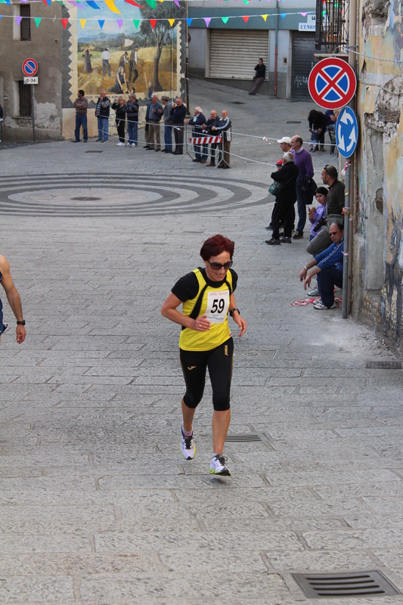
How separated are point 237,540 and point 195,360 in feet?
5.02

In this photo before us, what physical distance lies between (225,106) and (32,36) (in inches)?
375

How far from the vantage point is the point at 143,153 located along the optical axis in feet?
92.2

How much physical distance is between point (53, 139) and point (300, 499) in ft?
91.1

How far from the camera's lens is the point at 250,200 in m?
19.9

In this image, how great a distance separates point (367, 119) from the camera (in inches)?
400

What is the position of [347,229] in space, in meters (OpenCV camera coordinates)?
(1.85, -0.93, 10.83)

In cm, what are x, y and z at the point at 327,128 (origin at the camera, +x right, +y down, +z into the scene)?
(408, -566, 2775)

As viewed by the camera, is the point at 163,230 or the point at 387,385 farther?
the point at 163,230

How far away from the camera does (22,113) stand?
1266 inches

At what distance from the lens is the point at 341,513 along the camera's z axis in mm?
4988

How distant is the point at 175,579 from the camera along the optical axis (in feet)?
13.4

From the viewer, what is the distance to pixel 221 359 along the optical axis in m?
5.76

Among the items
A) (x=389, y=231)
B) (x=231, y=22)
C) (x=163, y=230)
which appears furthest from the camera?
(x=231, y=22)

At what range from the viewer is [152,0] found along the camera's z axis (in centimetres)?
3222

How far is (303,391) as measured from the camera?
319 inches

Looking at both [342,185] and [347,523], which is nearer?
[347,523]

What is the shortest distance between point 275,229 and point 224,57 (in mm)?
28135

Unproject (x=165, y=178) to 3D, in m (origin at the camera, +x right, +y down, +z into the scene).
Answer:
(-0.97, -3.40, 23.38)

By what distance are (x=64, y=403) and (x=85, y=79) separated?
2493 centimetres

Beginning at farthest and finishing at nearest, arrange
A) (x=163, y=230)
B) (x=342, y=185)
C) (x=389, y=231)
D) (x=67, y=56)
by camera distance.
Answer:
(x=67, y=56) > (x=163, y=230) > (x=342, y=185) > (x=389, y=231)

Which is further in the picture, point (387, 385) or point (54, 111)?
point (54, 111)

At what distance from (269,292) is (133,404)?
16.0ft
